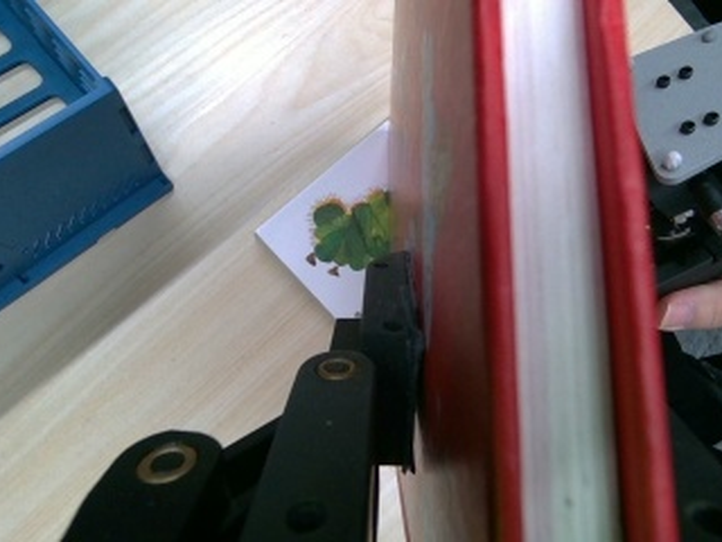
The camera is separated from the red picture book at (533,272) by 45 millimeters.
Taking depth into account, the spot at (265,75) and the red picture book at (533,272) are 289 millimeters apart.
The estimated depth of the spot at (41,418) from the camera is 247 millimeters.
